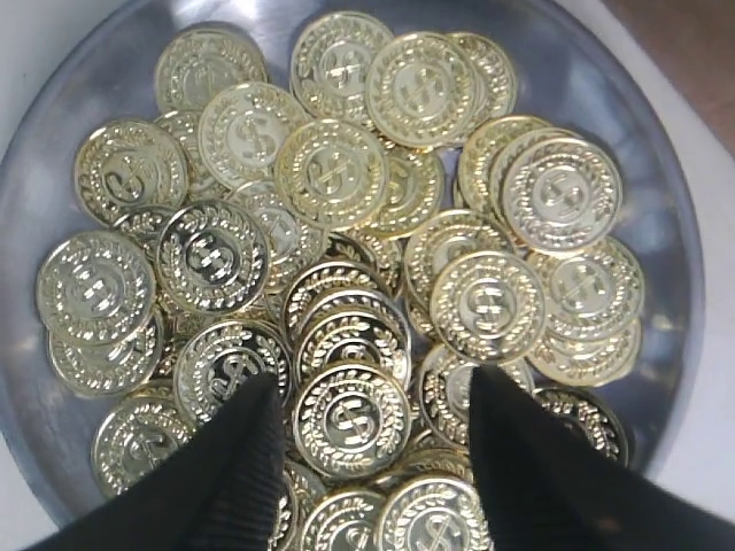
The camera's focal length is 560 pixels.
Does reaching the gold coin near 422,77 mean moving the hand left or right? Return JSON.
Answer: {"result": "right"}
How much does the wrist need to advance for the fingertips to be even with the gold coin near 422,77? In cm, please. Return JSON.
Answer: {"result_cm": 7.5}
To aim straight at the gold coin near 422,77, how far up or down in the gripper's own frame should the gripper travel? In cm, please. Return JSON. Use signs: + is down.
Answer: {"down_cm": -6.4}
